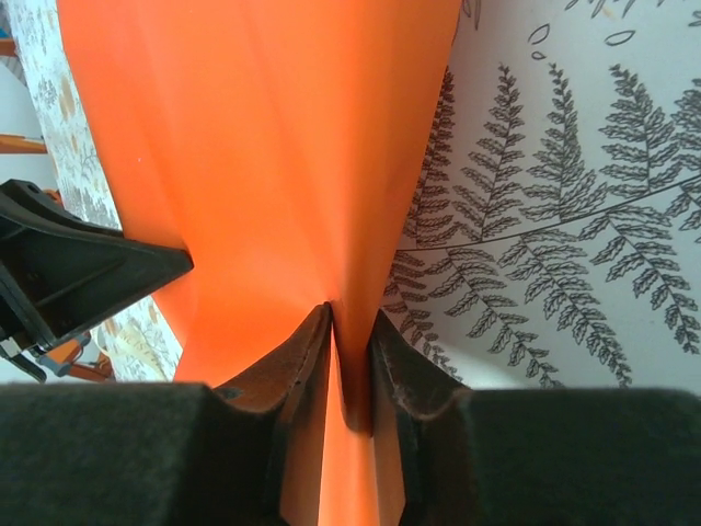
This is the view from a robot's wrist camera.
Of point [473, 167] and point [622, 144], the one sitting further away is point [473, 167].
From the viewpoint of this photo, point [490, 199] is 117 millimetres away.
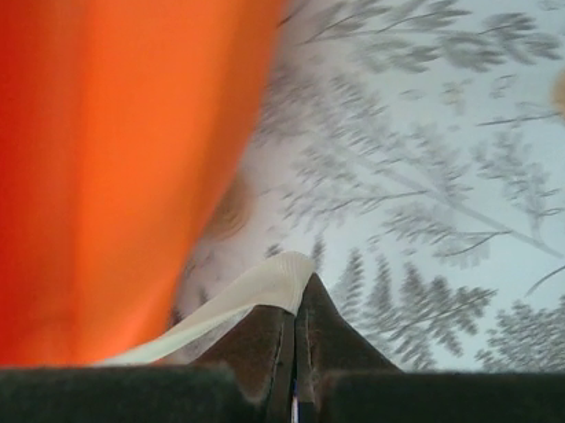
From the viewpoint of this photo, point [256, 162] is 265 millimetres away.
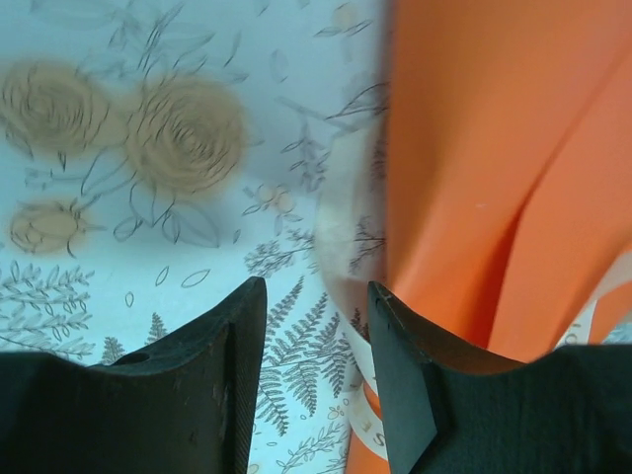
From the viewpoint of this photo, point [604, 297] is 260 millimetres away.
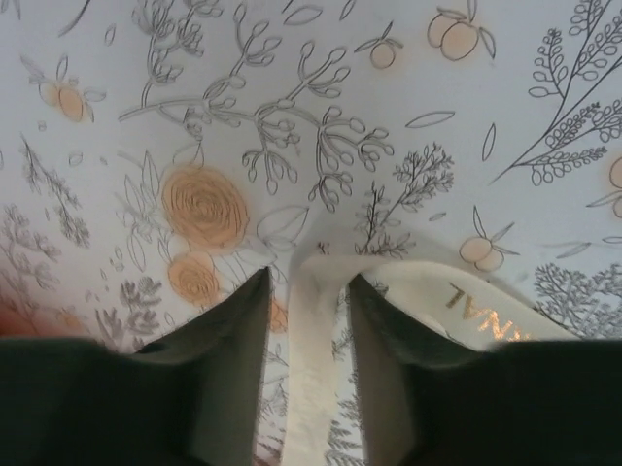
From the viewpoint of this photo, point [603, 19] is 91 millimetres away.
